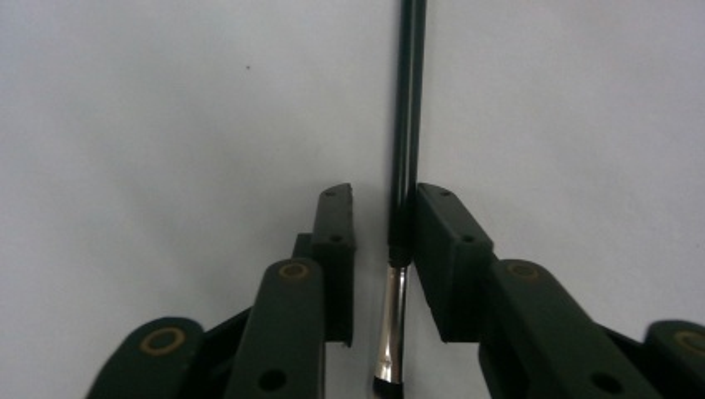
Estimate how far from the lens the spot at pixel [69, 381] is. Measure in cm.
11.4

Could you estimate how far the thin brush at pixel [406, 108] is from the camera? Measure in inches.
4.2

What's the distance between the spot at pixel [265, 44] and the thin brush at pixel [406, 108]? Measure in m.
0.047

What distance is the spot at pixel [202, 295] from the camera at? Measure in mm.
113

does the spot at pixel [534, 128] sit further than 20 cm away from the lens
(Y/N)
N

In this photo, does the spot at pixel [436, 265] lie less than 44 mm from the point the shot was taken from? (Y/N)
N

